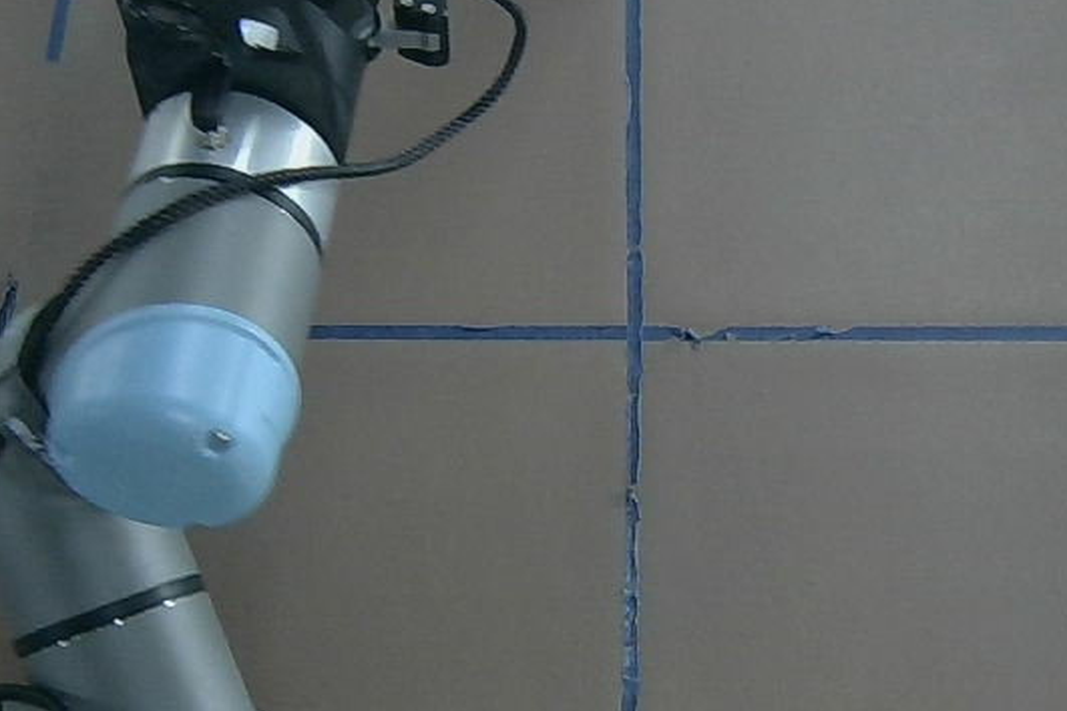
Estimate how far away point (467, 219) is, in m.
0.926
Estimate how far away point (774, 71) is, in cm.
97.3
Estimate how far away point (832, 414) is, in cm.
87.8
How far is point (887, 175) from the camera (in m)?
0.940
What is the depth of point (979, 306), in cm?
90.4
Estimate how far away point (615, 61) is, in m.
0.973
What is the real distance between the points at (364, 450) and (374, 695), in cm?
15.4
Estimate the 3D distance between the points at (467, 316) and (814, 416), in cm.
23.1
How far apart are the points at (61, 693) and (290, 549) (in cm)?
32.2
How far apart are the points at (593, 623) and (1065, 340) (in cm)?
35.3
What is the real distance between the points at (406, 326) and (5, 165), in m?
0.298
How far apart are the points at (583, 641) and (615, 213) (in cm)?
29.2
